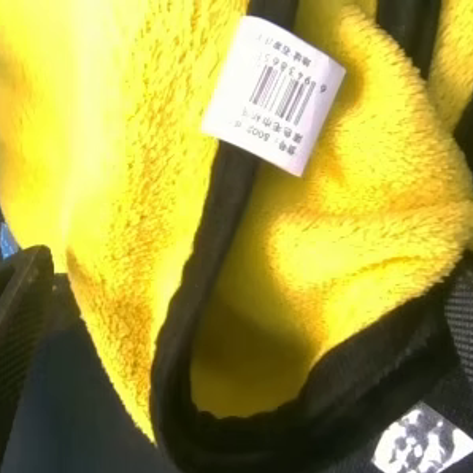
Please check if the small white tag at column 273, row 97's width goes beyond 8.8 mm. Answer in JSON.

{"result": true}

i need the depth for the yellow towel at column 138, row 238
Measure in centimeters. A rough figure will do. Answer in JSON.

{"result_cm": 11}

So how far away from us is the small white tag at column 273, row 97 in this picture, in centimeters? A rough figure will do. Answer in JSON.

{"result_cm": 10}

